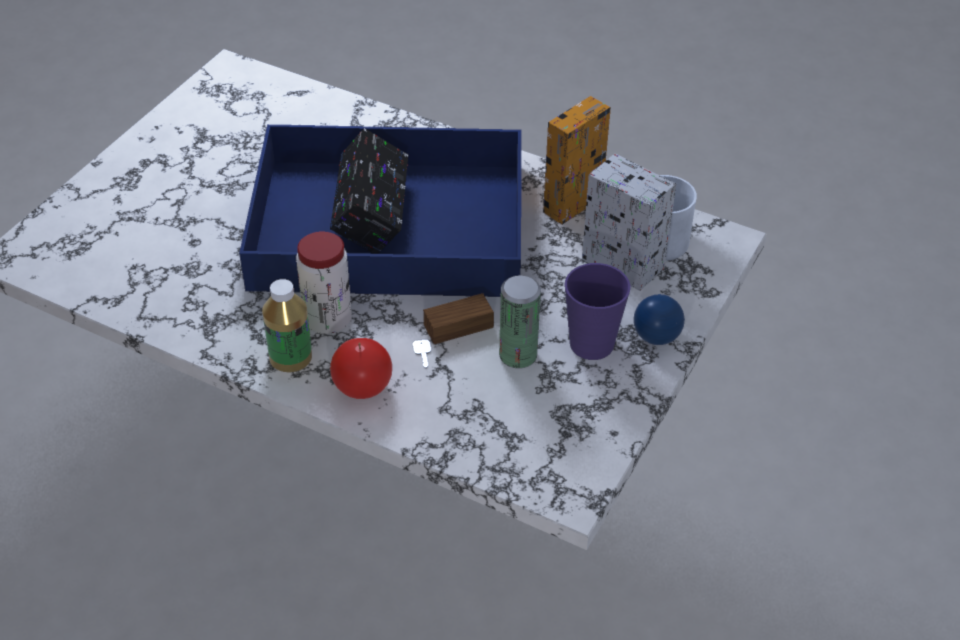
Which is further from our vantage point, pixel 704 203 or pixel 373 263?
pixel 704 203

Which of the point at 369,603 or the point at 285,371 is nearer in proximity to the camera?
the point at 285,371

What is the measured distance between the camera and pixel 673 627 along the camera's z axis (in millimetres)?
2450

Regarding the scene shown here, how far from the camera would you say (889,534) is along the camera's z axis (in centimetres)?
259.8

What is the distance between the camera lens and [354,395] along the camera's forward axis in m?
1.807

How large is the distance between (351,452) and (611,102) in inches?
52.02

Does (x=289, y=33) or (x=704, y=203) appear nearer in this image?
(x=704, y=203)

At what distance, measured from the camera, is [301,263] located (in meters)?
1.844

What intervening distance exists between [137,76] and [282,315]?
2.033m

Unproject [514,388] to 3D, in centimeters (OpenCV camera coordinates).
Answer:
(4.7, 9.3, 185.6)

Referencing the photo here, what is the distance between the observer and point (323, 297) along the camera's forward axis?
1.866 meters

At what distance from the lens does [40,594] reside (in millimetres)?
2487

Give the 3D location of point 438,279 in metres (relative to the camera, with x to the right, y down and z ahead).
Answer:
(-0.060, -0.058, 1.958)

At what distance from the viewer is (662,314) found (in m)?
1.866

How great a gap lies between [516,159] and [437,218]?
0.580ft

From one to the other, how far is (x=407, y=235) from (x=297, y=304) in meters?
0.308

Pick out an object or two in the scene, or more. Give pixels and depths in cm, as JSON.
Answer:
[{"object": "box", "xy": [370, 192], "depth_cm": 200.5}, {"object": "cup", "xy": [595, 322], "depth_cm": 182.7}]

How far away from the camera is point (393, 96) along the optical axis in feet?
11.704
